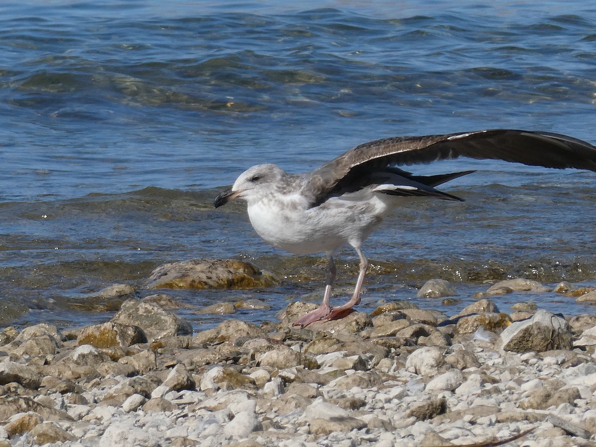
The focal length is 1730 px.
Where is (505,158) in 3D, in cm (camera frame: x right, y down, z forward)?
(128, -40, 1067)

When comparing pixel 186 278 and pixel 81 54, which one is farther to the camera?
pixel 81 54

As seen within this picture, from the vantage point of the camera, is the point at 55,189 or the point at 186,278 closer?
the point at 186,278

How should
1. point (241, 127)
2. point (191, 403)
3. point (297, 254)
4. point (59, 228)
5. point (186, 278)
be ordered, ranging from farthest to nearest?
point (241, 127), point (59, 228), point (186, 278), point (297, 254), point (191, 403)

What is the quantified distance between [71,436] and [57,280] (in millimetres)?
7226

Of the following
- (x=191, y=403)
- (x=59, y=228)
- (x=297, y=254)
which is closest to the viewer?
(x=191, y=403)

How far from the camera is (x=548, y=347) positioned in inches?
364

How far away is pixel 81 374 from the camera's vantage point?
902cm

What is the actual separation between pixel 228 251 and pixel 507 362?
765 cm

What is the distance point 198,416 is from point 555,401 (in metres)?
1.55

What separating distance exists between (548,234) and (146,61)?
16.8m

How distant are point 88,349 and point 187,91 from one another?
69.9 feet

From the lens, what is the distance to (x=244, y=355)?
9.52 m

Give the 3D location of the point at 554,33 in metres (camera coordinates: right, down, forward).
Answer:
(6.31, -4.69, 42.62)

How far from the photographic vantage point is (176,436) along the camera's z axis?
7098 millimetres

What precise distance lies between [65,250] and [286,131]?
11.5m

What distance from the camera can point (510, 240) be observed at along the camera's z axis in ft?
55.0

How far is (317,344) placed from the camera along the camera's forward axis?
9695mm

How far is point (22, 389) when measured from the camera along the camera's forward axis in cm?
861

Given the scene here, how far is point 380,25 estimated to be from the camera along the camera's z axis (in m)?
41.3

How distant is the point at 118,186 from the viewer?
20969mm

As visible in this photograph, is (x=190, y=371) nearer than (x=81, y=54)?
Yes

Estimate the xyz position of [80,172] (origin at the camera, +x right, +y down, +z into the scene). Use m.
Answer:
(-2.79, -0.65, 22.19)
